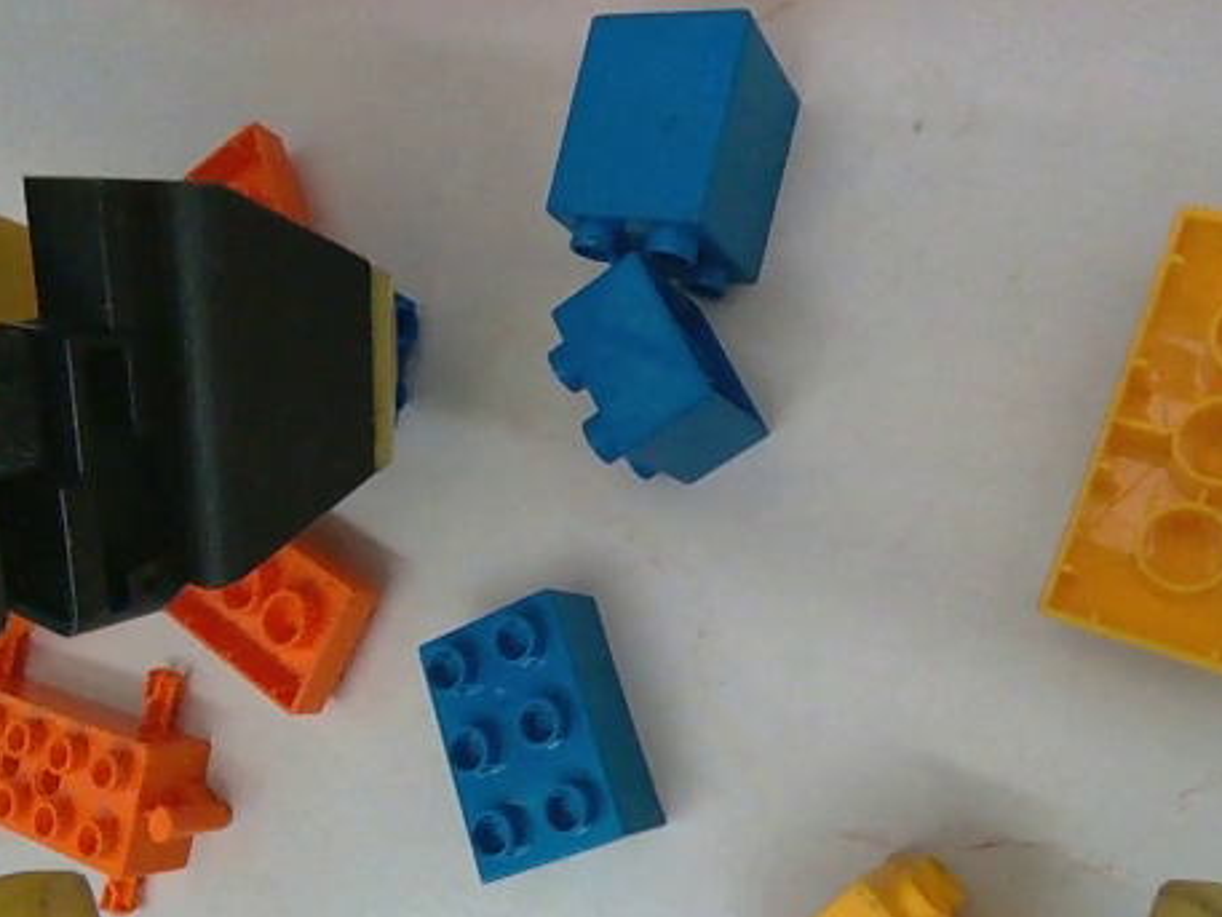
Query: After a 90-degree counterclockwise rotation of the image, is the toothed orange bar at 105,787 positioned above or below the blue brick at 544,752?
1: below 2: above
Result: 1
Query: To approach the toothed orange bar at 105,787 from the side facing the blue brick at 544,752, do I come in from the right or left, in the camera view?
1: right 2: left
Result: 1
